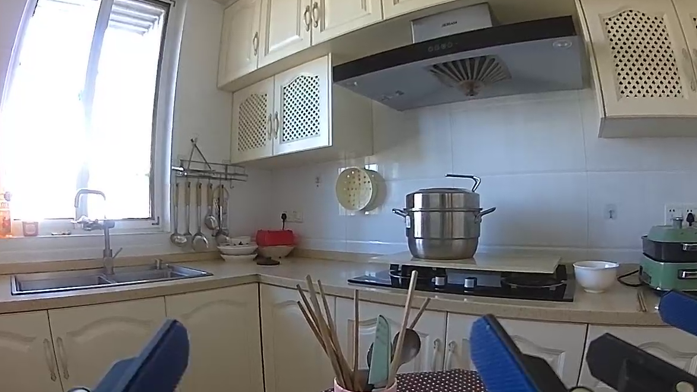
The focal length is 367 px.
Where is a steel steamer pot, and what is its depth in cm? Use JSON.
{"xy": [443, 224], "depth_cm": 120.1}
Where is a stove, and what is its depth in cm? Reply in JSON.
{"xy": [466, 283], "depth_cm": 104.4}
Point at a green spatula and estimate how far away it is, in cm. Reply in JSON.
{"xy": [380, 352], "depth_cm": 46.8}
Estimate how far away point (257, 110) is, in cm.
191.4
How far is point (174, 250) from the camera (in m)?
1.784
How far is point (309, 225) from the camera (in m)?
2.106
